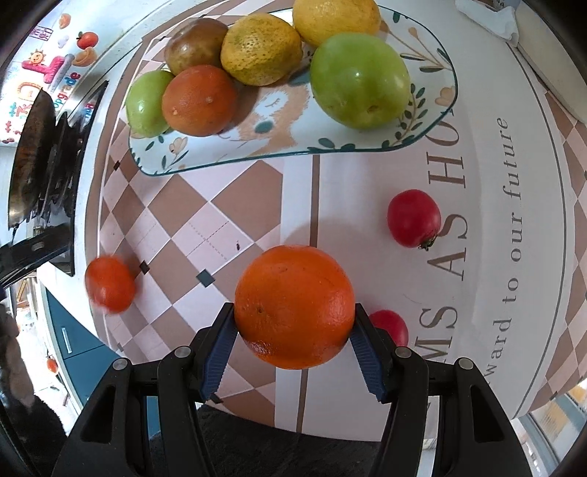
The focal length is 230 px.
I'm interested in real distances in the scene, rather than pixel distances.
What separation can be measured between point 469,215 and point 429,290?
0.057 meters

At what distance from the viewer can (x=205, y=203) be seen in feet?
0.549

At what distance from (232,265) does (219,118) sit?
0.104 meters

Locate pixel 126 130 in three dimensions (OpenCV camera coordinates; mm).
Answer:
(-217, -155, 207)

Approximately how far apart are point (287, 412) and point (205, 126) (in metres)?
0.225

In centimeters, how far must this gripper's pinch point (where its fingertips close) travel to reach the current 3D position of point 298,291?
4.6

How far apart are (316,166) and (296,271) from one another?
82mm

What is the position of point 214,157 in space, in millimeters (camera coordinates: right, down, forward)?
(-51, -61, 136)

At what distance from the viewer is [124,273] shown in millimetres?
179

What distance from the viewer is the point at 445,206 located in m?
0.118

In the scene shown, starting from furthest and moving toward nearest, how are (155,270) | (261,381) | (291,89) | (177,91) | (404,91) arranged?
(155,270) > (261,381) > (291,89) > (177,91) > (404,91)

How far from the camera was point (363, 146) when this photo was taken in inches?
4.13

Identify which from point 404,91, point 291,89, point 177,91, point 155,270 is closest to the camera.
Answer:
point 404,91

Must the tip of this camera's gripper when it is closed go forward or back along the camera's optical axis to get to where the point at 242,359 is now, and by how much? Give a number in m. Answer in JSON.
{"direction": "forward", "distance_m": 0.034}

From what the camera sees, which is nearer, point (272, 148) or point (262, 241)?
point (272, 148)

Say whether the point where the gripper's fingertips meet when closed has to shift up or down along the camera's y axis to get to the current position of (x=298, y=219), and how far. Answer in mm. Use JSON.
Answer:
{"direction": "up", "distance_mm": 56}

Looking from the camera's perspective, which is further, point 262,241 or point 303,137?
point 262,241

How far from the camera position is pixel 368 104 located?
0.088 meters

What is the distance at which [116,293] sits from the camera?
165mm

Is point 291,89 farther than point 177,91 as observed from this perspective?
Yes

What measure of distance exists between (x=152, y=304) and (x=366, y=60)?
10.07 inches

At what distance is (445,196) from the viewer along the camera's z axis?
0.118 m

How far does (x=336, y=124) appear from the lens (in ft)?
0.411

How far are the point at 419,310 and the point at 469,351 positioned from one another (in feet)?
0.190

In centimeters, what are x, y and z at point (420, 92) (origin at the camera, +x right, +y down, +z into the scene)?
(8.5, -10.3, 10.3)

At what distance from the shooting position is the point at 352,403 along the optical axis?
5.47 inches

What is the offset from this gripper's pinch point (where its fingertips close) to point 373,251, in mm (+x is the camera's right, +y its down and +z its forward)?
(49, -35, 4)
